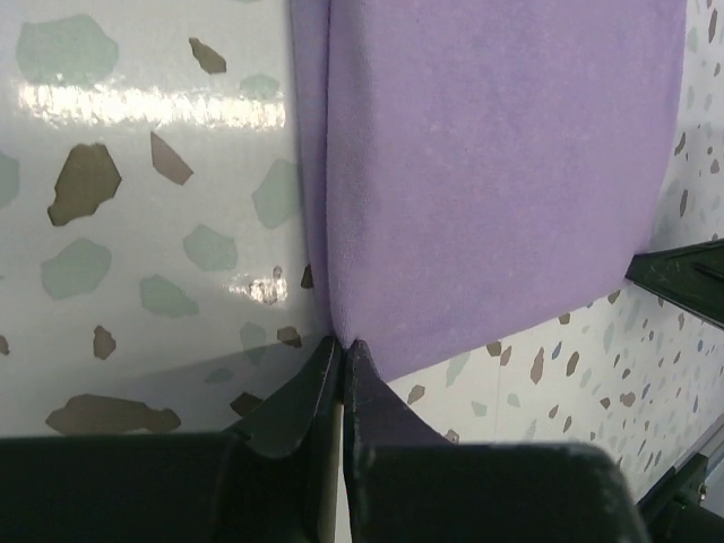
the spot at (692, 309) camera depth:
0.25 metres
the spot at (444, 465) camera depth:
0.03 metres
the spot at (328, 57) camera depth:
0.13 metres
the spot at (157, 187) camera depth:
0.11 metres
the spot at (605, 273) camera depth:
0.26 metres
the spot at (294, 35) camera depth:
0.12 metres
